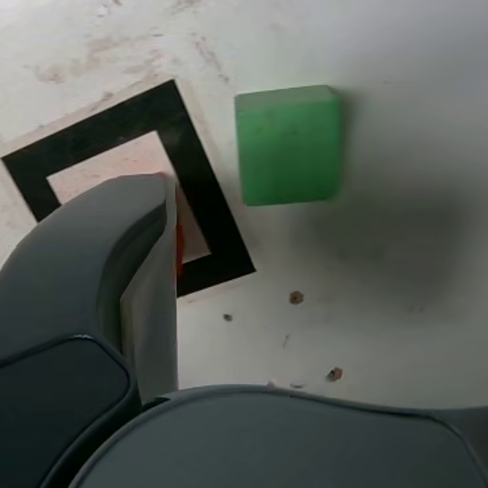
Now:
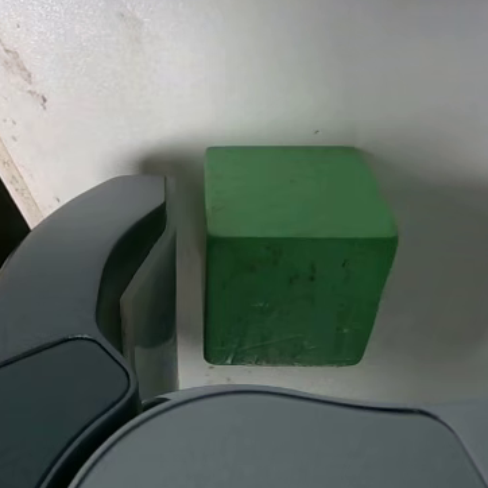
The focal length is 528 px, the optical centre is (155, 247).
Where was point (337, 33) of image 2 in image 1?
[391, 22]
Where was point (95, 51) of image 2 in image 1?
[257, 48]
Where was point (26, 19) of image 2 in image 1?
[221, 34]
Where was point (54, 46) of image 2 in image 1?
[235, 47]
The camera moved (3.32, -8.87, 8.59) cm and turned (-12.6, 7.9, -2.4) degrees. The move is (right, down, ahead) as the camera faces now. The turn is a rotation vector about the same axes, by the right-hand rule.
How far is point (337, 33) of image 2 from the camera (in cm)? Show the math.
Same point in image 1: (391, 22)
Lens distortion: small
With the camera's turn undone = (391, 22) rotated by (12.6, -7.9, 2.4) degrees = (343, -104)
Shift in y = -104 - 33 = -137 px
Pixels from centre = -104 - 247 = -351 px
Depth = (focal length * move down - pixels from centre * move ahead) / shift = (528 * (-8.87) - (-351) * 8.59) / (-137) = (-4683.36 - (-3015.09)) / (-137) = -1668.27 / (-137) = 12.2 cm
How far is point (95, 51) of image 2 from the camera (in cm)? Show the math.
Same point in image 1: (257, 48)
Lens distortion: small
With the camera's turn undone = (257, 48) rotated by (12.6, -7.9, 2.4) degrees = (202, -90)
Shift in y = -90 - 51 = -141 px
Pixels from centre = -90 - 247 = -337 px
Depth = (focal length * move down - pixels from centre * move ahead) / shift = (528 * (-8.87) - (-337) * 8.59) / (-141) = (-4683.36 - (-2894.83)) / (-141) = -1788.53 / (-141) = 12.7 cm
